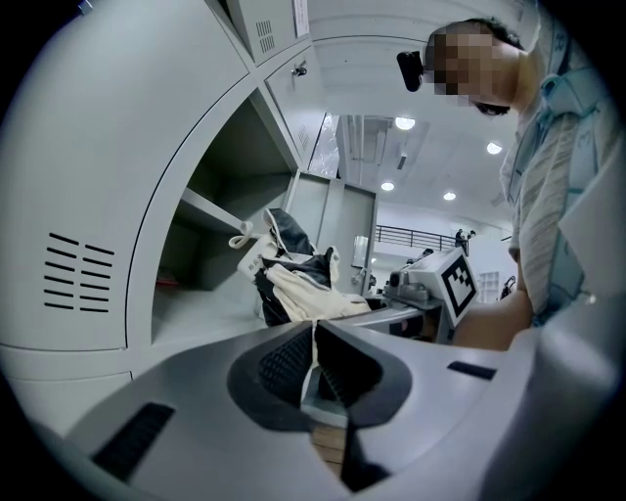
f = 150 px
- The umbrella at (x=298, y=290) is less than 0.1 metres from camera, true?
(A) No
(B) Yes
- A
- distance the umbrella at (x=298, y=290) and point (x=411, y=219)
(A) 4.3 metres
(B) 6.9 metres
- B
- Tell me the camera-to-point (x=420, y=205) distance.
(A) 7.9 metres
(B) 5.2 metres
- B
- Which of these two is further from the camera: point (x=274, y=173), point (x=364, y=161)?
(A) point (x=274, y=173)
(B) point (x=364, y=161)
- B
